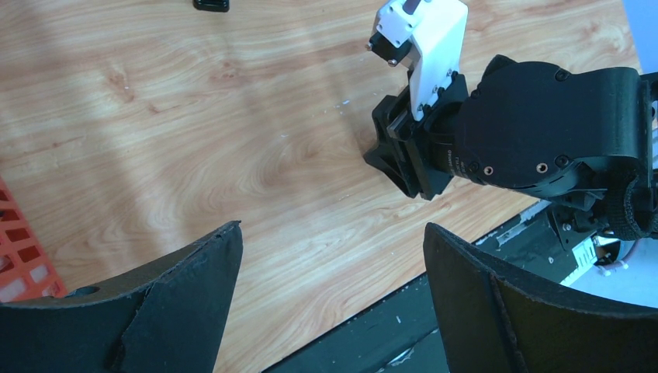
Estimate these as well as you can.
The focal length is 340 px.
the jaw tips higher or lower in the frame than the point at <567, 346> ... higher
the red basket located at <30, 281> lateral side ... left
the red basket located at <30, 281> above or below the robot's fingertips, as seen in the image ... below
